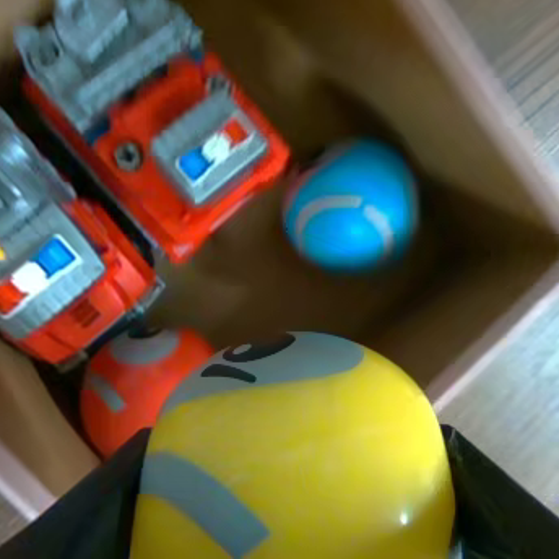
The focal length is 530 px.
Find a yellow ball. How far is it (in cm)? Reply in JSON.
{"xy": [296, 470], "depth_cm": 7.2}
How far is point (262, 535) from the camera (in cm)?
6.8
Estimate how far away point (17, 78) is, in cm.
21.1
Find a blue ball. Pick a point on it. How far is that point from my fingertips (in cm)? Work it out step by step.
Where the fingertips would meet: at (296, 454), depth ≈ 9.5 cm
Blue ball: at (351, 202), depth ≈ 20.4 cm
Ahead = object depth − fingertip depth = 20.4 − 9.5 = 10.9 cm
Right of the fingertips ≈ 2.0 cm
Down from the fingertips ≈ -5.9 cm
Total distance = √(ahead² + right² + down²) = √(10.9² + 2.0² + (-5.9)²) = 12.6 cm
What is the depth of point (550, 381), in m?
0.294
